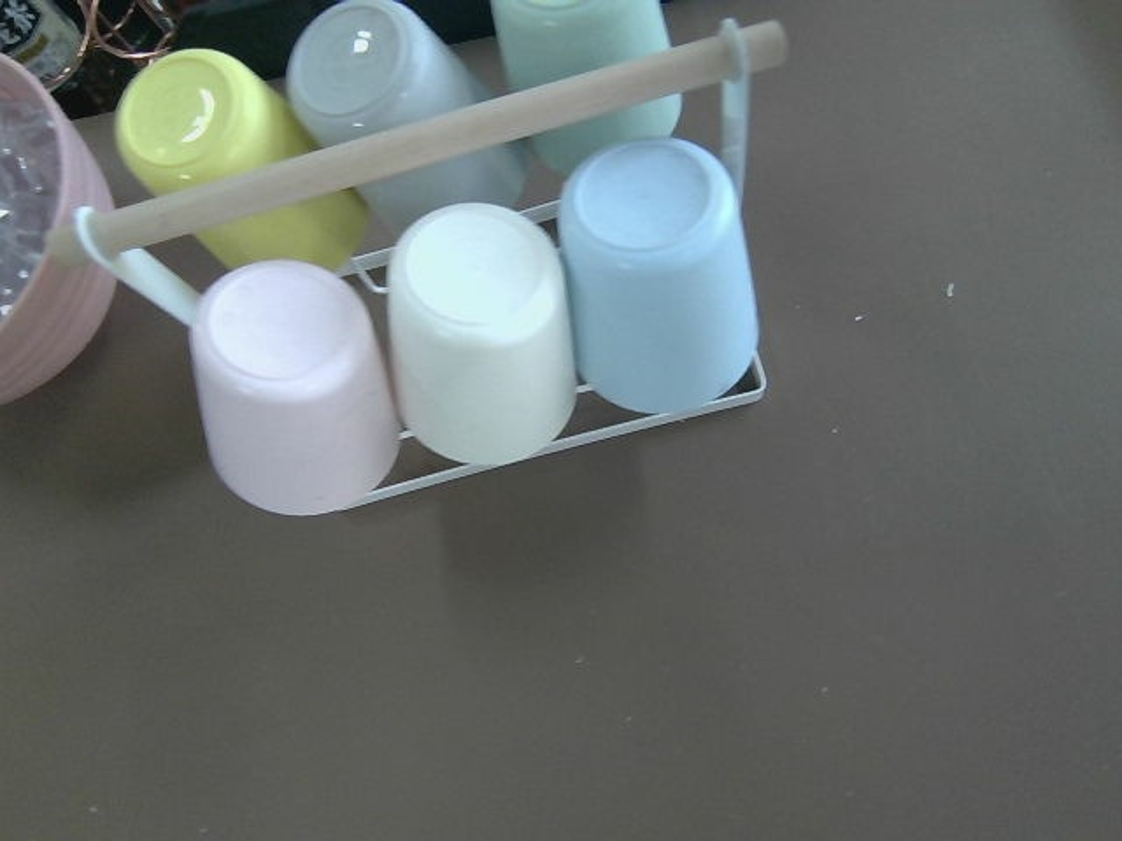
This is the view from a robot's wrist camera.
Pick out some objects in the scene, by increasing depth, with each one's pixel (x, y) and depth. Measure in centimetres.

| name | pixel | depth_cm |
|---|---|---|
| white cup | [297, 410] | 26.7 |
| white cup | [482, 365] | 26.7 |
| white wire cup holder | [116, 240] | 26.9 |
| blue cup | [663, 310] | 27.0 |
| white cup | [362, 67] | 29.4 |
| yellow cup | [197, 116] | 29.7 |
| pink pot | [60, 310] | 38.6 |

